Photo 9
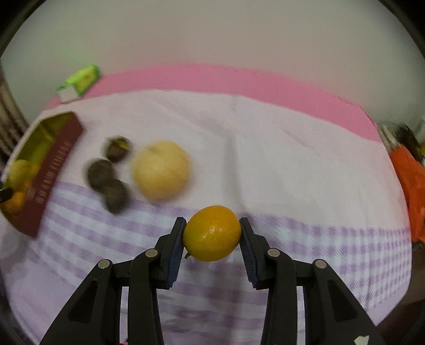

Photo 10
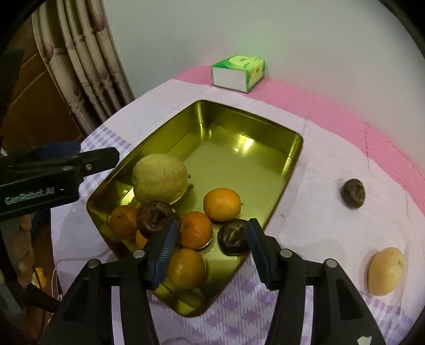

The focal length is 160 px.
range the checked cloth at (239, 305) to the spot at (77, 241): 0.233 meters
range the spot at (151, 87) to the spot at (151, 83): 0.034 meters
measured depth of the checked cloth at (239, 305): 0.125 meters
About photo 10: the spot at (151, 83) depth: 0.703 meters
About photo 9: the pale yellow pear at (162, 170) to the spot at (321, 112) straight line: 0.371 meters
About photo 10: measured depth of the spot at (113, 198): 0.187 meters
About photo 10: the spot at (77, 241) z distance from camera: 0.170 meters
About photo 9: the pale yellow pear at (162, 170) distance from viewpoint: 0.148 meters
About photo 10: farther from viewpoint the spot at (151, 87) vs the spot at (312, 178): the spot at (151, 87)
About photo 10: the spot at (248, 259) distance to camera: 0.151 meters
